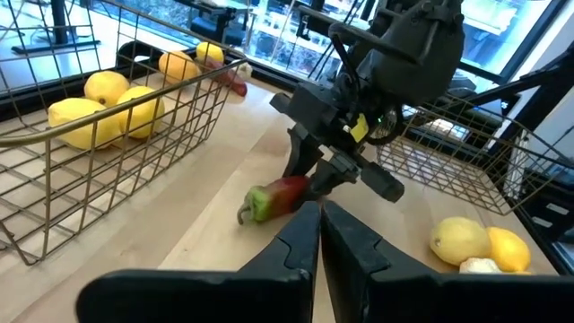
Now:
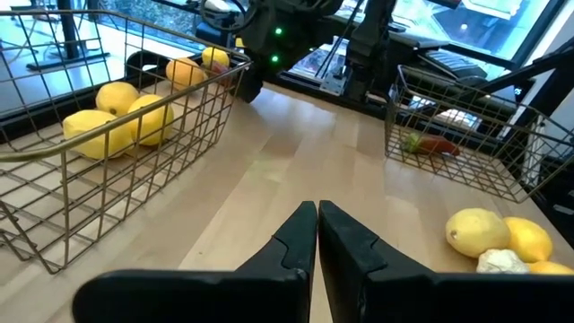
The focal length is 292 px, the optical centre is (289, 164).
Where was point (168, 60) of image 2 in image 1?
[161, 52]
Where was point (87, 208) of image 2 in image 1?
[70, 199]
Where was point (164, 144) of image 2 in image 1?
[153, 138]
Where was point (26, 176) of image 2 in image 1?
[6, 162]
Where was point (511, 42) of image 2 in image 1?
[500, 57]
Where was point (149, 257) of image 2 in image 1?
[132, 251]
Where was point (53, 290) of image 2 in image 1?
[29, 282]
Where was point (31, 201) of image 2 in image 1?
[10, 189]
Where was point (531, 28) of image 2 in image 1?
[520, 44]
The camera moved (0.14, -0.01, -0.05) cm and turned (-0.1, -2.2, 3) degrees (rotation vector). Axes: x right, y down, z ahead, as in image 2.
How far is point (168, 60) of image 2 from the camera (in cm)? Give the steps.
Same point in image 1: (161, 52)
Lens distortion: small
With the camera's turn undone = (161, 52) rotated by (0.1, 2.2, -3) degrees = (169, 60)
Disparity in x = 169 - 168 = 1 px, too small to triangulate
Depth by eye ≈ 55.5 cm
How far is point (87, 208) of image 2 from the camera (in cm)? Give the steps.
Same point in image 1: (70, 199)
Lens distortion: small
With the camera's turn undone = (70, 199) rotated by (0.1, 2.2, -3) degrees = (89, 208)
Disparity in x = 89 - 87 = 2 px, too small to triangulate
Depth by eye ≈ 26.6 cm
